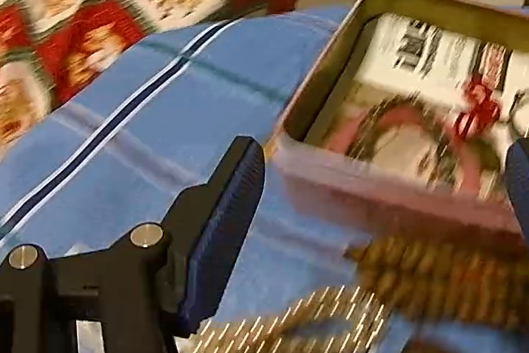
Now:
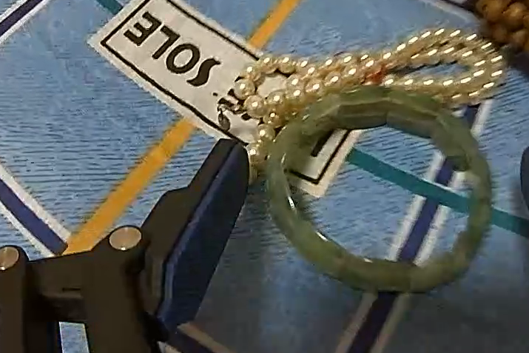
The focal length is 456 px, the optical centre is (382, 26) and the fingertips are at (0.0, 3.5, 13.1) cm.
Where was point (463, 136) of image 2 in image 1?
out of view
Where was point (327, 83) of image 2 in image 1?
[224, 351]
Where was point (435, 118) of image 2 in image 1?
out of view
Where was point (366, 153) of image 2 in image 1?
out of view
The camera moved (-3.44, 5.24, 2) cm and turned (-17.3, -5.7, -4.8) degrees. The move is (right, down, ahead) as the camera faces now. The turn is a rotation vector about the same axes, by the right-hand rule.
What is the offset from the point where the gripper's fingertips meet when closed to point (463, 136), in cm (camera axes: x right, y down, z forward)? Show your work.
Same point in image 1: out of view, so can't triangulate
Depth: about 13.7 cm
Right of the camera = (x - centre x) * depth / focal length = (463 - 382) * 13.7 / 456 = 2.4 cm
Down from the camera = (y - centre y) * depth / focal length = (136 - 26) * 13.7 / 456 = 3.3 cm
Offset = (right, down, depth) - fingertips = (2.4, 3.3, 13.7) - (0.0, 3.5, 13.1) = (2.4, -0.2, 0.6) cm
Would closing now pinch that exact spot? maybe
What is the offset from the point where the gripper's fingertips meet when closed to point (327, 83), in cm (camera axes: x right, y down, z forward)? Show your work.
Same point in image 1: (224, 351)
Lens distortion: too large to triangulate
Depth: about 14.4 cm
Right of the camera = (x - centre x) * depth / focal length = (327 - 382) * 14.4 / 456 = -1.7 cm
Down from the camera = (y - centre y) * depth / focal length = (83 - 26) * 14.4 / 456 = 1.8 cm
Offset = (right, down, depth) - fingertips = (-1.7, 1.8, 14.4) - (0.0, 3.5, 13.1) = (-1.7, -1.7, 1.3) cm
Would closing now pinch that exact spot? no
